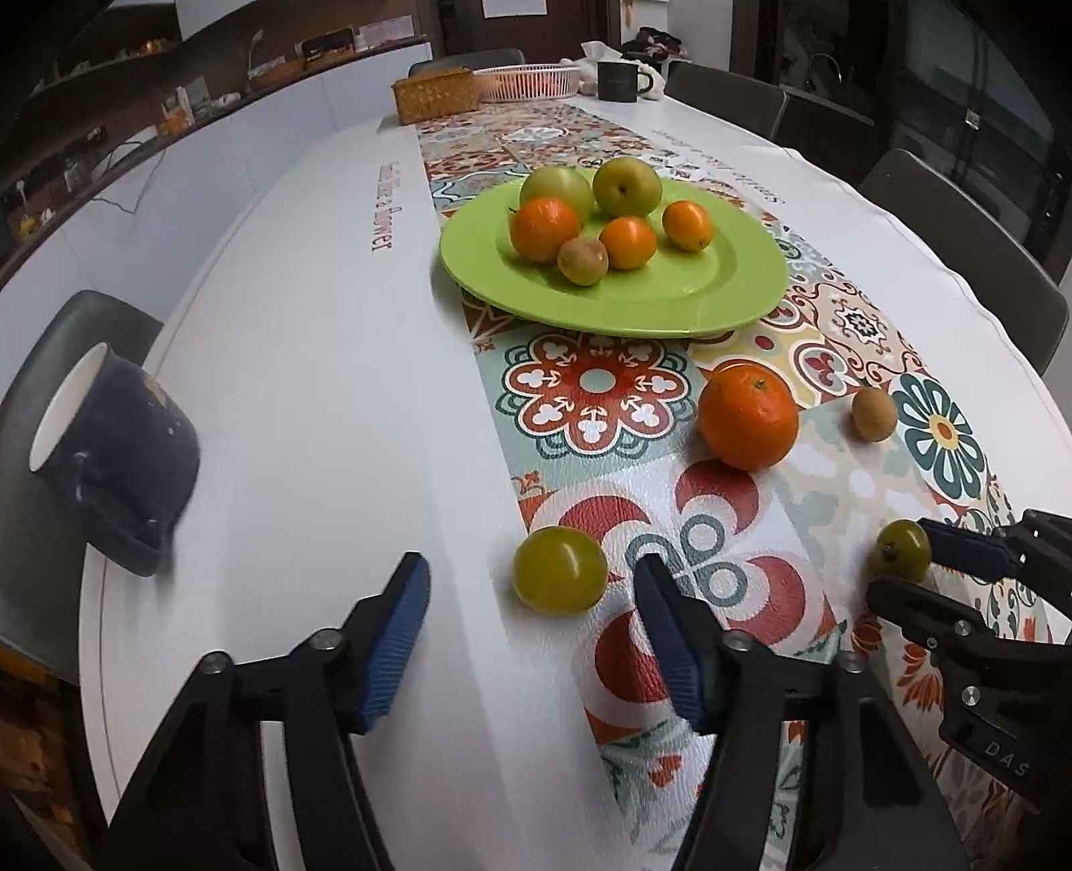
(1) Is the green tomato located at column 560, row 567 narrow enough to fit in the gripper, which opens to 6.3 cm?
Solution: yes
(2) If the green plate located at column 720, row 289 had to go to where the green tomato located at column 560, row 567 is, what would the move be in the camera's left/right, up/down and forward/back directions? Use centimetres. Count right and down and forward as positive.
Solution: (-9.5, 12.2, -8.2)
